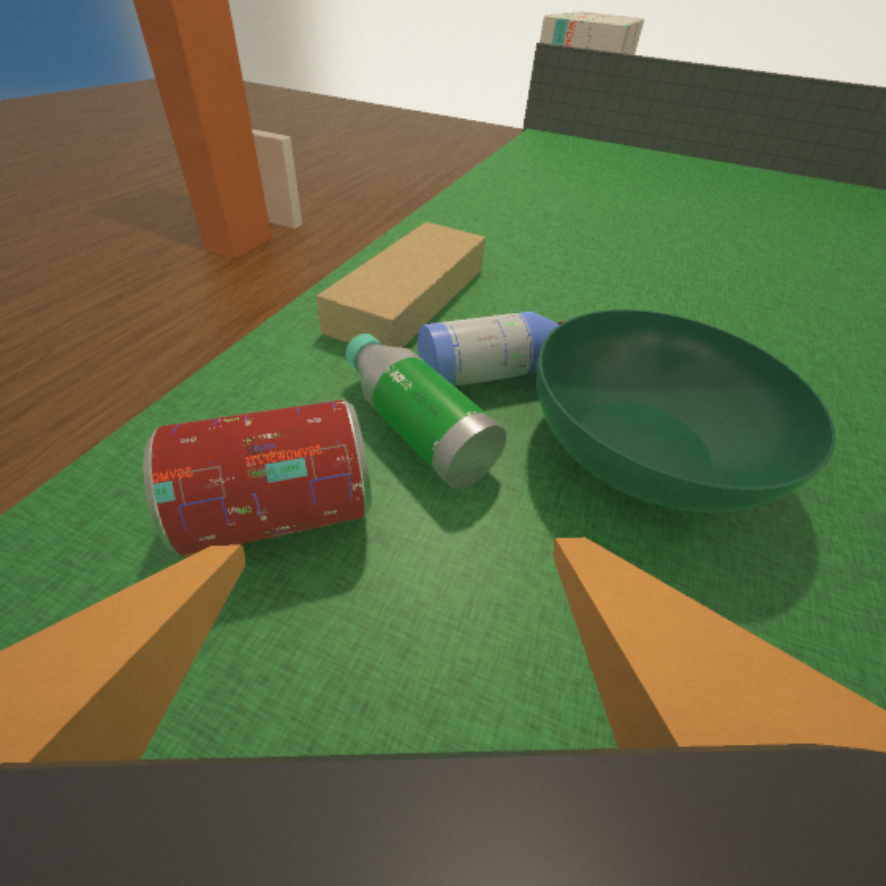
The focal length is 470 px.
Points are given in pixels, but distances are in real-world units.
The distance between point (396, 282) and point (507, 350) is 14.5 cm.
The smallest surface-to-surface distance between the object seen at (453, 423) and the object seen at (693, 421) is 3.0 cm.
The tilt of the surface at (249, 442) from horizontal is 13°.
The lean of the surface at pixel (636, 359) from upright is 40°.
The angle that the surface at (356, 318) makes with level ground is 89°.
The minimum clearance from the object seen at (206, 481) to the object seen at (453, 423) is 3.1 cm.
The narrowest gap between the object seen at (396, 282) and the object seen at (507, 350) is 2.5 cm.
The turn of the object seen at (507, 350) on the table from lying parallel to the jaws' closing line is 19°.
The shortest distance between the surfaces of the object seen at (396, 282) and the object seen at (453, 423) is 2.2 cm.
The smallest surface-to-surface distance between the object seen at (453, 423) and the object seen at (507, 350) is 0.5 cm.
